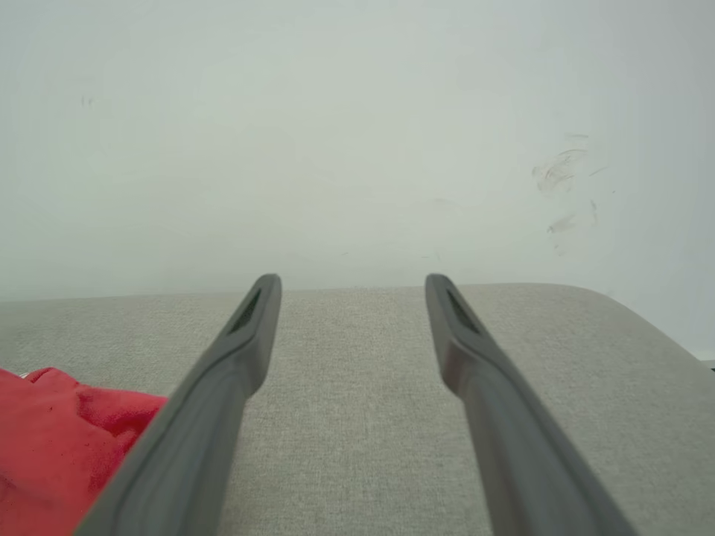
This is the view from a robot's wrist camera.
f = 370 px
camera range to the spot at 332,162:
575 mm
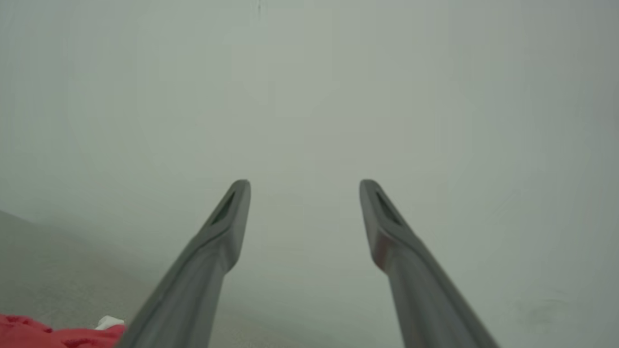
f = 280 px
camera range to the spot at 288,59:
530 mm
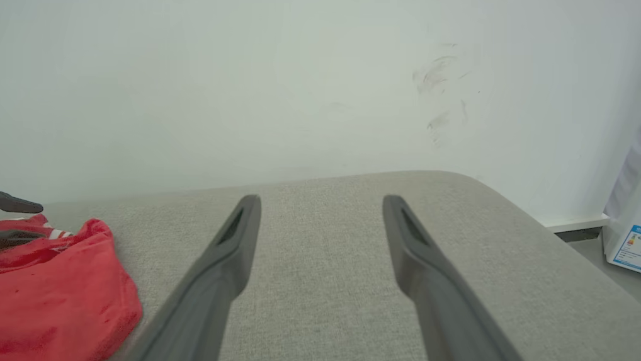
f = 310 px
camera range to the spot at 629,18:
605 mm
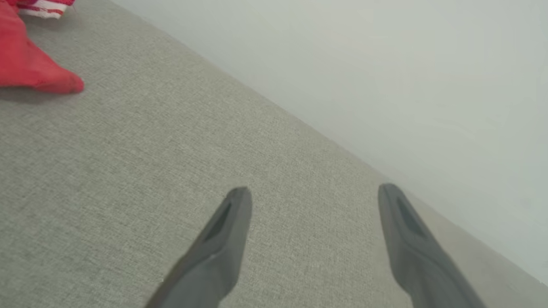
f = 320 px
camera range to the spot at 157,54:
392 mm
